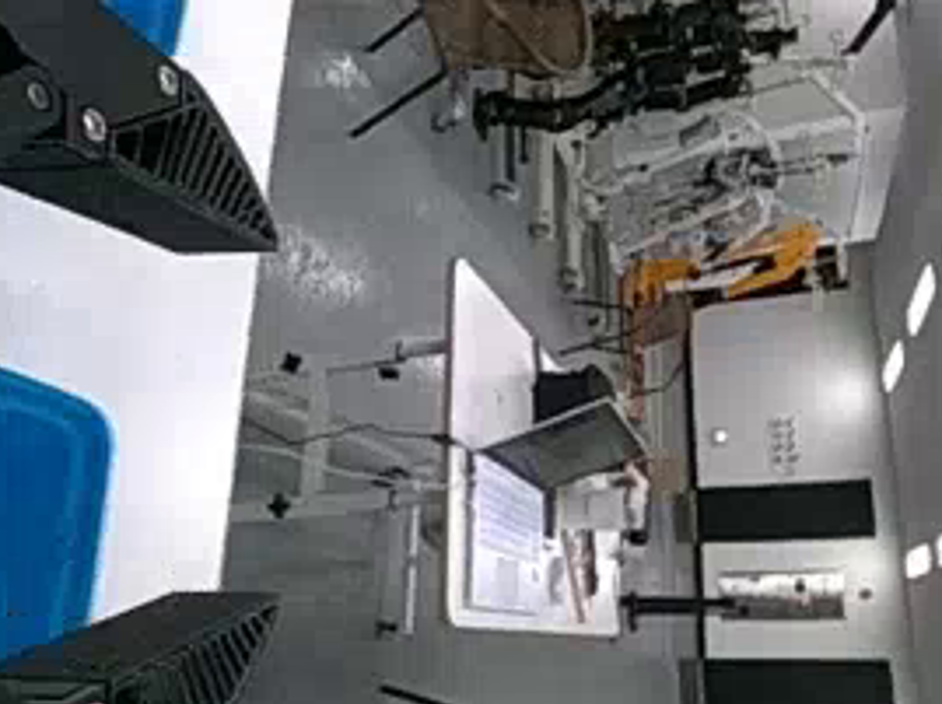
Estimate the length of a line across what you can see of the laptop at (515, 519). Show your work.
Real size ≈ 34.8 cm
Opposite edges: (467, 594), (591, 404)
Apparent size = √((591 − 467)² + (594 − 404)²) = 227 px
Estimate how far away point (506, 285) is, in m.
3.649
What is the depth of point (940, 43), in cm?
558.9
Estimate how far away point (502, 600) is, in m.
1.276
